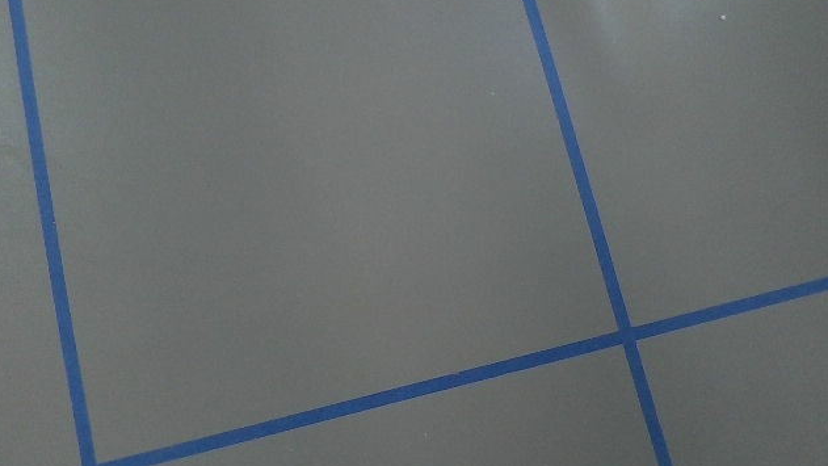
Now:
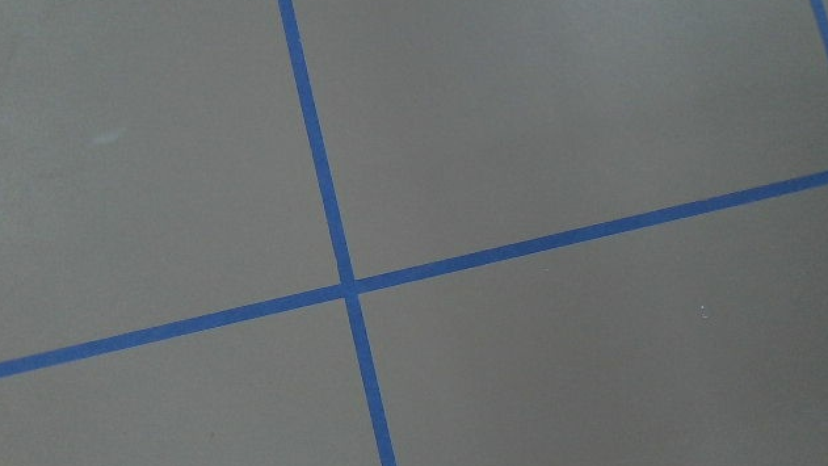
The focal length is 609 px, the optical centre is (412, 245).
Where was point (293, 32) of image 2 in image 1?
[51, 211]
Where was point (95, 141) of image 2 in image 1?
out of view
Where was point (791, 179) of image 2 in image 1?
[548, 349]
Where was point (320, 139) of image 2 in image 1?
[73, 319]
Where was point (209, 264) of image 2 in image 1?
out of view
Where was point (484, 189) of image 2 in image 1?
[235, 366]
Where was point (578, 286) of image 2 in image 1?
[325, 464]
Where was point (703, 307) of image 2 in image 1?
out of view
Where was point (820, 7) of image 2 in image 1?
[583, 171]
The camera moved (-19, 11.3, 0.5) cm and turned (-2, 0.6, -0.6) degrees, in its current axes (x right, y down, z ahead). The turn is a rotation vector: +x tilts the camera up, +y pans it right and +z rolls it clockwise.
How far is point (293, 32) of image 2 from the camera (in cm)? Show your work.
Same point in image 1: (51, 211)
Lens distortion: small
Corrected for the turn = (51, 211) rotated by (2, -0.6, 0.6) degrees = (42, 185)
Shift in x = 42 - 293 = -251 px
Pixels from centre = 42 - 412 = -370 px
Depth = (focal length · move right - pixels from centre · move ahead) / shift = (609 · (-19) - (-370) · 0.5) / (-251) = (-11571 - (-185)) / (-251) = -11386 / (-251) = 45.4 cm
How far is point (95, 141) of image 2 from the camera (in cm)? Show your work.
Same point in image 1: out of view, so can't triangulate
Estimated depth ≈ 43.6 cm
